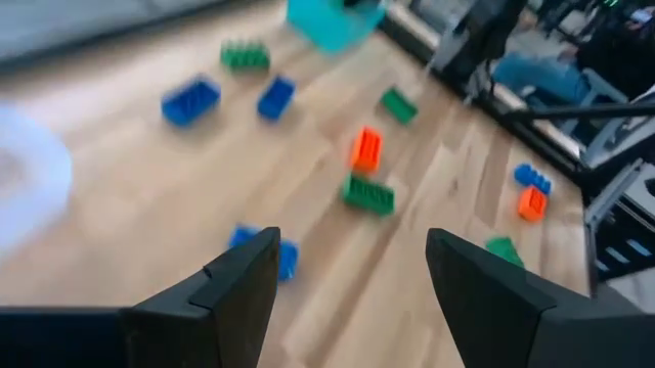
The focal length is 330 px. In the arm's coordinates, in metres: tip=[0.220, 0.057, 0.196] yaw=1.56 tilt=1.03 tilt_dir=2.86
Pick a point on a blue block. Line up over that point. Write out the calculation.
Blue block: at (194, 98)
Spot straight below the gripper: (234, 352)
Gap right in the picture: about -0.092 m
Gap up in the picture: about 0.254 m
Picture right, in the arm's axes = (cos(yaw), sin(yaw)) = (cos(1.56), sin(1.56)) = (0.011, 1.000)
Picture up, in the arm's axes = (-sin(yaw), cos(yaw)) = (-1.000, 0.011)
Move = gap right * picture right + gap up * picture up = -0.092 * (0.011, 1.000) + 0.254 * (-1.000, 0.011) = (-0.255, -0.089) m
Target = tip + move = (0.220, 0.057) + (-0.255, -0.089) = (-0.035, -0.032) m
Distance to move = sqrt((-0.255)^2 + (-0.089)^2) = 0.270 m
Lined up before moving (within 0.02 m)? 0.270 >= 0.02, so no
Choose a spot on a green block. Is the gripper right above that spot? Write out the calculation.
Green block: at (364, 194)
Spot straight below the gripper: (234, 352)
Gap right in the picture: about 0.124 m
Gap up in the picture: about 0.181 m
Picture right, in the arm's axes = (cos(yaw), sin(yaw)) = (cos(1.56), sin(1.56)) = (0.011, 1.000)
Picture up, in the arm's axes = (-sin(yaw), cos(yaw)) = (-1.000, 0.011)
Move = gap right * picture right + gap up * picture up = 0.124 * (0.011, 1.000) + 0.181 * (-1.000, 0.011) = (-0.180, 0.126) m
Target = tip + move = (0.220, 0.057) + (-0.180, 0.126) = (0.040, 0.183) m
Distance to move = sqrt((-0.180)^2 + 0.126^2) = 0.220 m
Lined up (within 0.02 m)? 0.220 >= 0.02, so no
